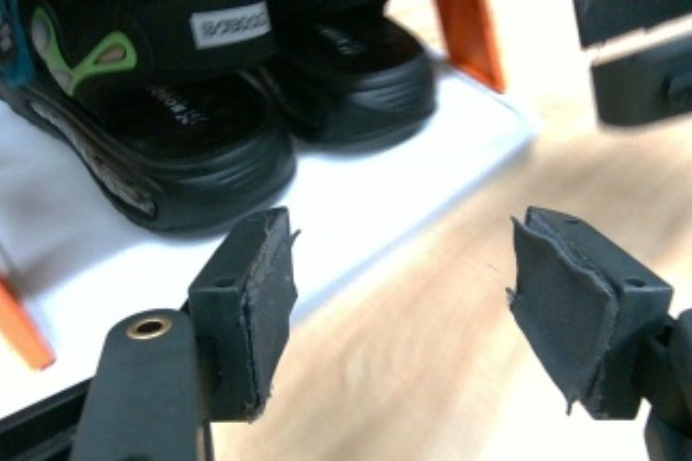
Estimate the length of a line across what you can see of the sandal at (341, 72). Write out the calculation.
Actual size ≈ 7.5 cm
Opposite edges: (260, 72), (431, 72)
Size in the image = 431 − 260 = 171 px
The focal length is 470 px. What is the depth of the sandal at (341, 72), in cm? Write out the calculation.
Depth = focal length × actual size / size in the image = 470 × 7.5 / 171 = 20.6 cm
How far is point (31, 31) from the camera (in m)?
0.155
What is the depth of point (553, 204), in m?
0.224
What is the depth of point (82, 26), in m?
0.142
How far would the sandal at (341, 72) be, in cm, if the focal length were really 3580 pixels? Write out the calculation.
Depth = focal length × actual size / size in the image = 3580 × 7.5 / 171 = 157.0 cm
